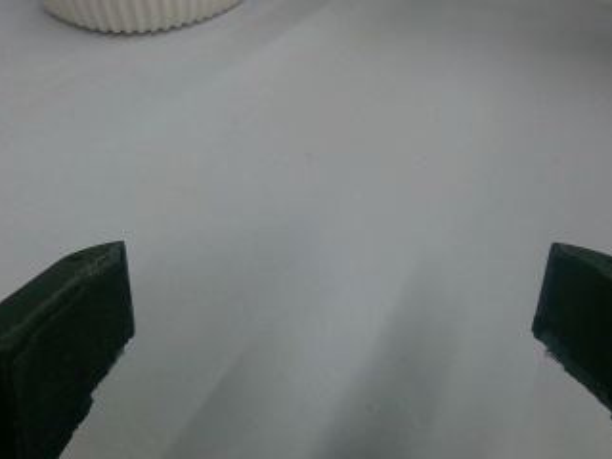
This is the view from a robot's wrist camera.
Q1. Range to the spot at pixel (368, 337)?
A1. 137 mm

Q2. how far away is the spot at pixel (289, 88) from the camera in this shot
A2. 218 mm

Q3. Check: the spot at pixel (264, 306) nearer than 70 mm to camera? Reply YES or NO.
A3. NO

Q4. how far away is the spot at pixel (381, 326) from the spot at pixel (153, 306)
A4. 77 mm

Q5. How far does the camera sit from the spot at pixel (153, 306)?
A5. 137 mm

